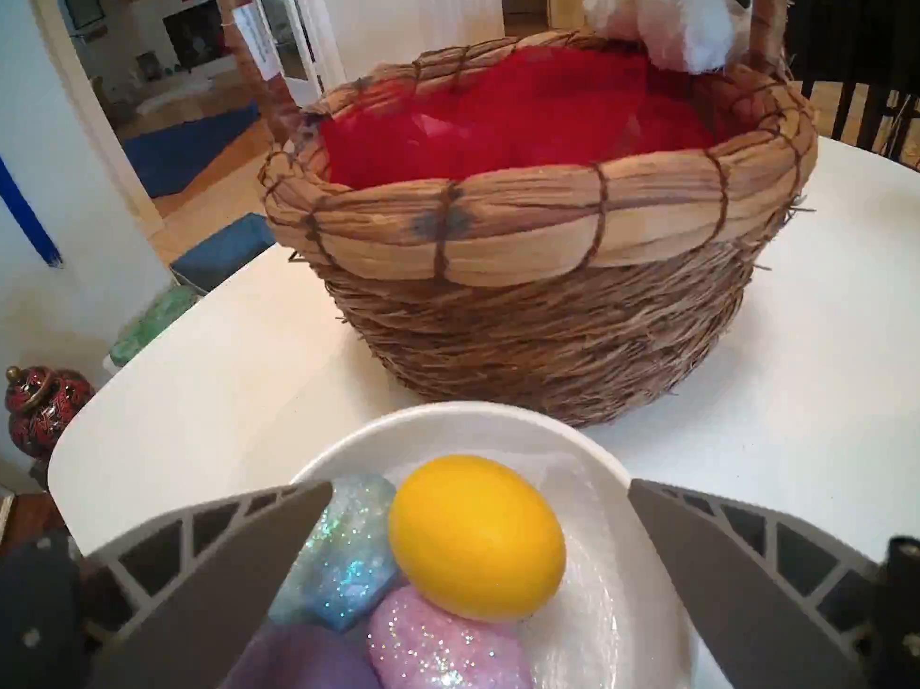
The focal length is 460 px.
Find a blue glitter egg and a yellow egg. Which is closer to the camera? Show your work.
Blue glitter egg: at (342, 553), depth ≈ 12.8 cm
Yellow egg: at (476, 537), depth ≈ 10.7 cm
Compare the depths: 10.7 < 12.8
Answer: yellow egg
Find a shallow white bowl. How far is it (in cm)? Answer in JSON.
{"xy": [645, 643], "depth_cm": 12.7}
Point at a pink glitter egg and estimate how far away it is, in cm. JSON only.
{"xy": [450, 671], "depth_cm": 10.8}
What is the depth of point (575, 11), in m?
3.890
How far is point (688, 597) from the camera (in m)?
0.084
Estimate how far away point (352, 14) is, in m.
2.643
